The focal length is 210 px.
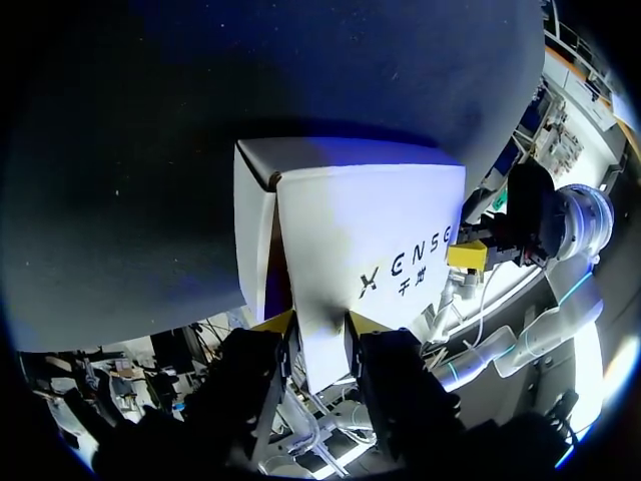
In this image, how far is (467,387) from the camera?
261.9 cm

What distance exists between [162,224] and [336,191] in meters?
0.093

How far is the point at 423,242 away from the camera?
0.440ft

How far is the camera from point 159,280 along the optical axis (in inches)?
4.57

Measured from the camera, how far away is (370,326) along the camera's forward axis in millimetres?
88

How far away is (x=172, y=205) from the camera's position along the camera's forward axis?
88mm

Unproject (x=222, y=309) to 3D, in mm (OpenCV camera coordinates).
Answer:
(-109, 81, 204)

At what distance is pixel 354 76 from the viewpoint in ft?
0.284

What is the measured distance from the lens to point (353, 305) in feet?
0.344

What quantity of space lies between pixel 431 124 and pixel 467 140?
0.129 meters

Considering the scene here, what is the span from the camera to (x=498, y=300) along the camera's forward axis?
3490mm

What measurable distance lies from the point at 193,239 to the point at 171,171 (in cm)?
5.0

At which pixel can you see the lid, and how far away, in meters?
(370, 229), 0.093 meters

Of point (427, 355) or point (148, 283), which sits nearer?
point (148, 283)

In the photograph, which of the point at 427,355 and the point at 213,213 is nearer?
the point at 213,213

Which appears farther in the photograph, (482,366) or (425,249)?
(482,366)

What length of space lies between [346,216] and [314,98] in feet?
0.202

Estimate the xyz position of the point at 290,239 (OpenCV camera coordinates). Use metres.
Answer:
(-0.011, 0.002, 0.071)
